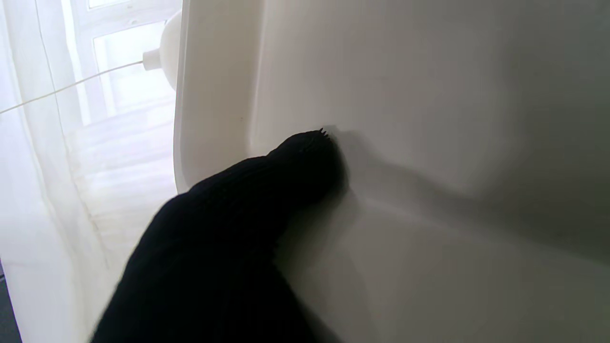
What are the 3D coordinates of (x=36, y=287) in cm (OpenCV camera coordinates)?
(-54.9, 23.6, 53.5)

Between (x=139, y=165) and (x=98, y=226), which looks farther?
(x=98, y=226)

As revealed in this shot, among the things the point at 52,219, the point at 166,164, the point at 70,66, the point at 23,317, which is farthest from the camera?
the point at 23,317

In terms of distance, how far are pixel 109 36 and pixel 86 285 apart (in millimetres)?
446

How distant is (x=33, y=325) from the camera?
0.55m

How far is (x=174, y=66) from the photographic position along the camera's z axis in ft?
1.26

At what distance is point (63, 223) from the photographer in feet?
1.57

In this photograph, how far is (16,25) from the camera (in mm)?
451

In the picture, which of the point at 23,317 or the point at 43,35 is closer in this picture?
the point at 43,35

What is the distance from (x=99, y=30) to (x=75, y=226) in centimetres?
34.1

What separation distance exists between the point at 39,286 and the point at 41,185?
0.23 meters

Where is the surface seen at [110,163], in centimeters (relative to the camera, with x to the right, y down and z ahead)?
(-30.5, -1.9, 42.0)

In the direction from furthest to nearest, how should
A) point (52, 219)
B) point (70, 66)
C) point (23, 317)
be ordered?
point (23, 317)
point (52, 219)
point (70, 66)

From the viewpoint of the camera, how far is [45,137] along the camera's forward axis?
0.46 m

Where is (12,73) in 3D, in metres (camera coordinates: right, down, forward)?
(-0.526, -0.188, 0.467)

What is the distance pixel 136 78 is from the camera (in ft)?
1.30

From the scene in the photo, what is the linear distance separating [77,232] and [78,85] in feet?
0.85

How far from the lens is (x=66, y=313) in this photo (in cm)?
51.2

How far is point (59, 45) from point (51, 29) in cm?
3.2

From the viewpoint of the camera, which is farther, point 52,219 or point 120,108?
point 52,219

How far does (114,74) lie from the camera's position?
40.6 centimetres

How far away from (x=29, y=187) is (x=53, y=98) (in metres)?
0.19

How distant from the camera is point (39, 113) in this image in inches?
18.03
